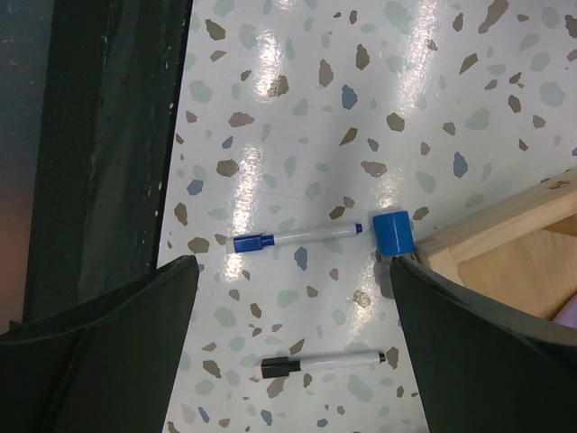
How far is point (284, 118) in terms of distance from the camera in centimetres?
28.7

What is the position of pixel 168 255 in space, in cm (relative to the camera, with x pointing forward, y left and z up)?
(30.8, 11.1, -2.9)

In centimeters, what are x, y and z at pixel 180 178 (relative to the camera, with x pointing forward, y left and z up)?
(29.9, 9.7, 3.7)

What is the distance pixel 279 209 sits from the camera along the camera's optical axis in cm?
29.5

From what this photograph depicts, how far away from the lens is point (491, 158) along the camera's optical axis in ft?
0.91

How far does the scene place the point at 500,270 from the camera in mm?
279

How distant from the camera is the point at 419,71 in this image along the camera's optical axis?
10.80 inches

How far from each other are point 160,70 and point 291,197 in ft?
0.49

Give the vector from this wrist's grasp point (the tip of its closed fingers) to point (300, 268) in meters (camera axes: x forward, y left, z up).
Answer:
(0.149, -0.006, -0.021)

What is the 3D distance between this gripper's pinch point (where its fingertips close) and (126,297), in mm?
69

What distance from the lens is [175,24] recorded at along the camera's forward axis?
0.935 ft

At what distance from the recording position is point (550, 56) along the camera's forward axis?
0.27 meters

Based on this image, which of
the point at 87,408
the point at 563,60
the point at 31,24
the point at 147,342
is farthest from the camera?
the point at 31,24

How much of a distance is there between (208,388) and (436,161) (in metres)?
0.28

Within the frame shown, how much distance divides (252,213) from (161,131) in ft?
0.34

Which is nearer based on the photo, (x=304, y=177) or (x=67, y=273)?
(x=304, y=177)

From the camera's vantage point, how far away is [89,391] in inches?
2.91

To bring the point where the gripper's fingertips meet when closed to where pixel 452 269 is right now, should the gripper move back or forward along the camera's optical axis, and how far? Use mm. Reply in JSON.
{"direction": "forward", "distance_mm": 87}

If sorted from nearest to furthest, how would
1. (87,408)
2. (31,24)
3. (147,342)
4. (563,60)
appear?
(87,408), (147,342), (563,60), (31,24)

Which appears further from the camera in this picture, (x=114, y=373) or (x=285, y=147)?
(x=285, y=147)

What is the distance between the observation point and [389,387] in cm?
30.3

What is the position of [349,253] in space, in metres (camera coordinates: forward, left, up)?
(0.294, -0.044, -0.026)

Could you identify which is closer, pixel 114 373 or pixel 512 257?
pixel 114 373

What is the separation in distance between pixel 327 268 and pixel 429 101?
0.16 metres

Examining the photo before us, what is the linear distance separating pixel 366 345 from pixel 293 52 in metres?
0.25

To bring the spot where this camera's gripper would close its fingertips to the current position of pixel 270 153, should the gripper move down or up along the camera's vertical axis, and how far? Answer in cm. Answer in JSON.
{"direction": "up", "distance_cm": 7.4}

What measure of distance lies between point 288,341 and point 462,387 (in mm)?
233
